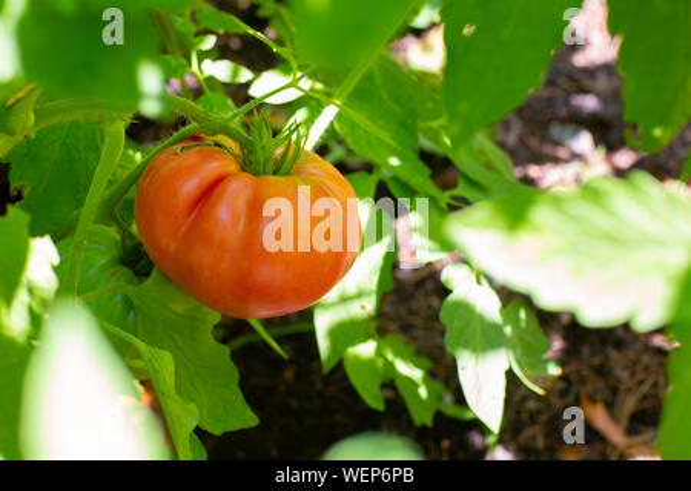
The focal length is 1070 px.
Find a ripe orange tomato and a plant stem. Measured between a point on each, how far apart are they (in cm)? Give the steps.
Ripe orange tomato: at (238, 226), depth: about 42.3 cm
Plant stem: at (94, 198), depth: about 39.9 cm
Gap across the image: about 5.2 cm
Depth gap = 42.3 - 39.9 = 2.4 cm
Straight-line distance = sqrt(gap across the image^2 + depth gap^2) = sqrt(5.2^2 + 2.4^2) = 5.7 cm
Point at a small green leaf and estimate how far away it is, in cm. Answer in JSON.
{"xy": [476, 341], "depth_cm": 51.1}
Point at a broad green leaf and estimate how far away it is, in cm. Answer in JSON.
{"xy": [357, 283], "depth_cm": 51.8}
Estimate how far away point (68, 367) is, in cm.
30.1
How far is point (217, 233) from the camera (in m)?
0.42
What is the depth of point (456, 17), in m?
0.34
